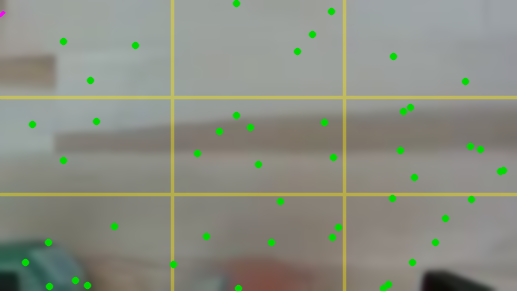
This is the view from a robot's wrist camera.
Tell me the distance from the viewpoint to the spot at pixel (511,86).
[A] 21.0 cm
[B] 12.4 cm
[A]
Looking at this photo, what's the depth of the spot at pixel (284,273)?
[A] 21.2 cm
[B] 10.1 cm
[A]
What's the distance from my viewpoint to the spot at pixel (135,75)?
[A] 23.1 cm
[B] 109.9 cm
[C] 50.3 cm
[A]
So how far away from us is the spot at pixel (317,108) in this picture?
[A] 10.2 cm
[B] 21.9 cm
[B]
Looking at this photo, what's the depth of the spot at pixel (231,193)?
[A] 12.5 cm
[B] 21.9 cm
[B]
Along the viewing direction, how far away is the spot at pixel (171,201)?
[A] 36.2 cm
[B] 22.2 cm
[B]
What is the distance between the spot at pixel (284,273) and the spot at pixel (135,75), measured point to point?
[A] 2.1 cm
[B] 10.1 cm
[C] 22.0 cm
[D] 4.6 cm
[B]
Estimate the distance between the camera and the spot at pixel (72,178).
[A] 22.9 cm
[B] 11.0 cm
[A]
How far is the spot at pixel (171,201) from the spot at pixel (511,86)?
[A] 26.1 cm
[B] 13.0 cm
[B]
